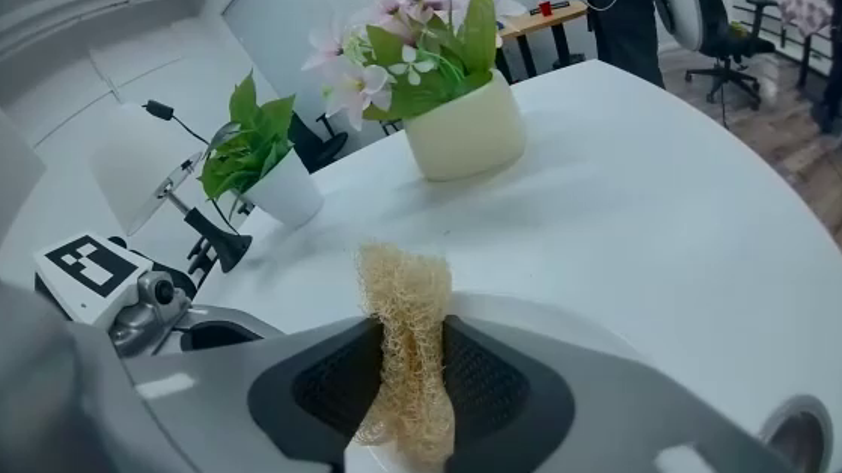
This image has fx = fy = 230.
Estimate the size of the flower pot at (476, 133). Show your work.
Actual span ≈ 11.1 cm
Opposite edges: (416, 159), (517, 108)
Span in the image = √((517 − 416)² + (159 − 108)²) = 113 px
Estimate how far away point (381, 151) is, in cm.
39.1
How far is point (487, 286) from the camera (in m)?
0.136
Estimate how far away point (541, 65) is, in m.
1.512
